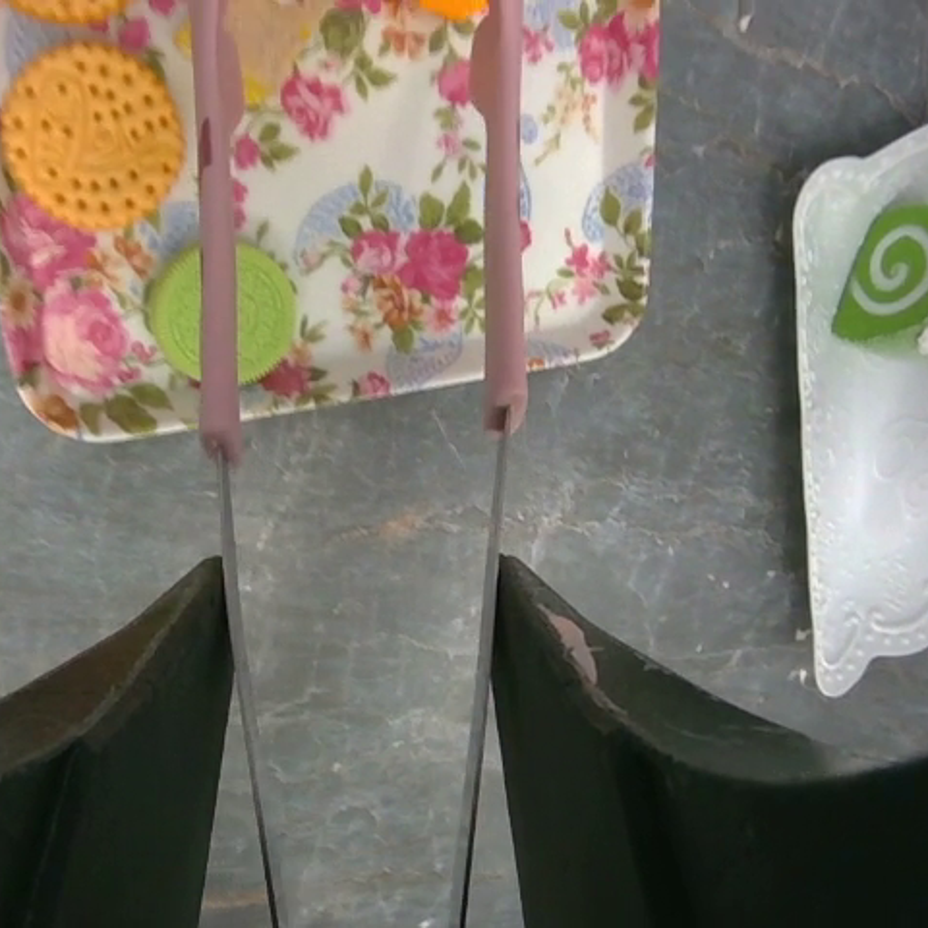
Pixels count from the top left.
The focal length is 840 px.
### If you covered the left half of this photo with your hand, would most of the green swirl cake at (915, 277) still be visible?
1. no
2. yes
2

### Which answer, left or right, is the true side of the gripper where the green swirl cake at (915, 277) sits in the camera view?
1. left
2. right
2

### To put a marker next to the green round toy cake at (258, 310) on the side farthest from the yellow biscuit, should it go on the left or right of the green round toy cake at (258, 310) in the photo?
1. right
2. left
1

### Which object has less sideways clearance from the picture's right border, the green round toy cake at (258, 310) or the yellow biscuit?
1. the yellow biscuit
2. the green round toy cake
2

